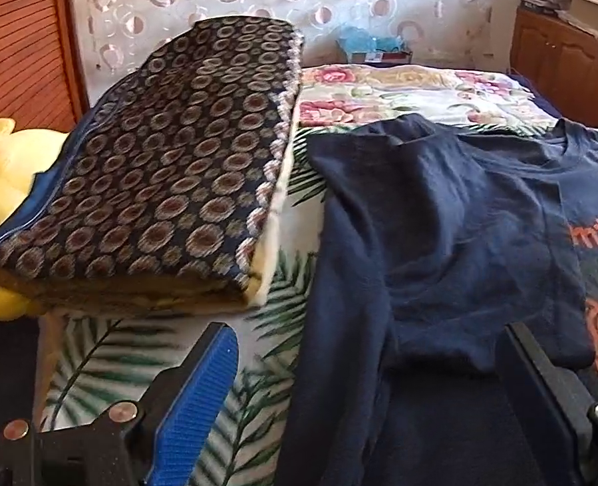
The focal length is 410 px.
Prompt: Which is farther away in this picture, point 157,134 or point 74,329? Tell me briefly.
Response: Point 157,134 is farther.

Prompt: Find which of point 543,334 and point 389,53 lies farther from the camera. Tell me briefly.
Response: Point 389,53 sits farther back.

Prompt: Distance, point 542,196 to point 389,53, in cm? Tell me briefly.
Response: About 172.8 cm, straight-line.

